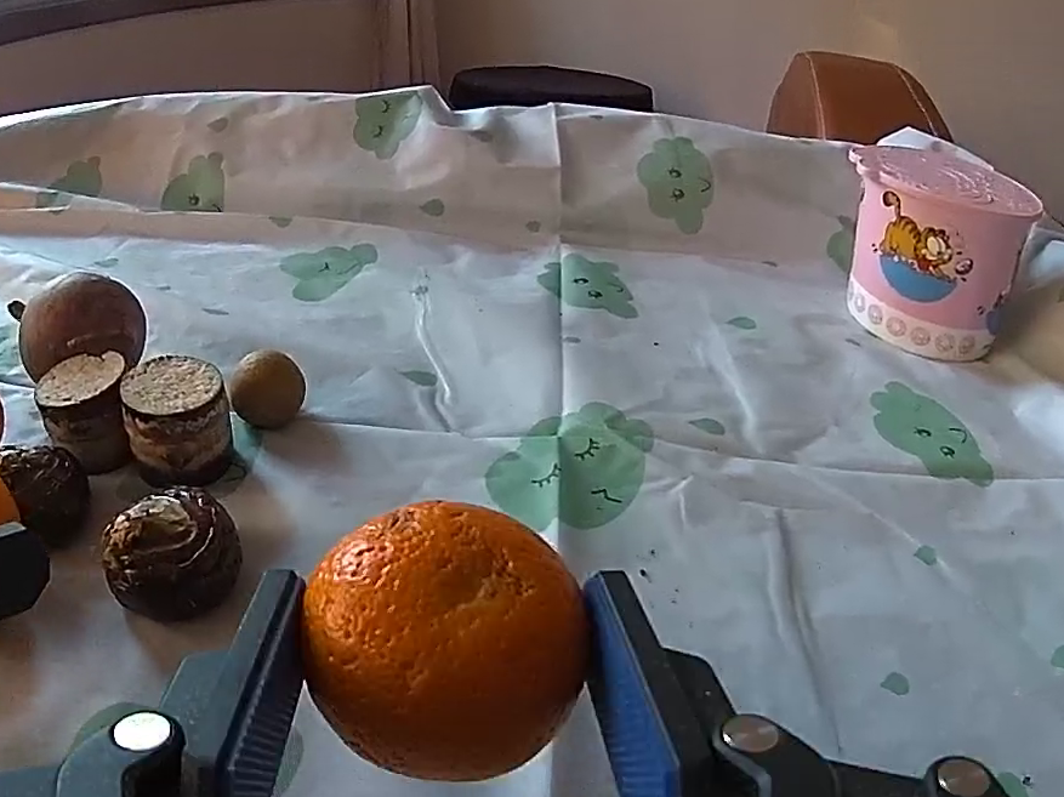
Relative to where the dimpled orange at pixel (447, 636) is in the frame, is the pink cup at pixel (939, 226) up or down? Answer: up
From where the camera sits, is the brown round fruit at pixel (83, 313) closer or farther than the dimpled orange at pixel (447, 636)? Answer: farther
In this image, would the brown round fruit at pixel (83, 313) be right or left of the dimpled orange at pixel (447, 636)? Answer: left
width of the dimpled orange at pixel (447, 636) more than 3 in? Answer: no
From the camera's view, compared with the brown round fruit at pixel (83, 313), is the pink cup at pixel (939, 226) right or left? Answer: right
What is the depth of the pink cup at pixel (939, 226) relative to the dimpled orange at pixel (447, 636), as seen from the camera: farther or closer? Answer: farther
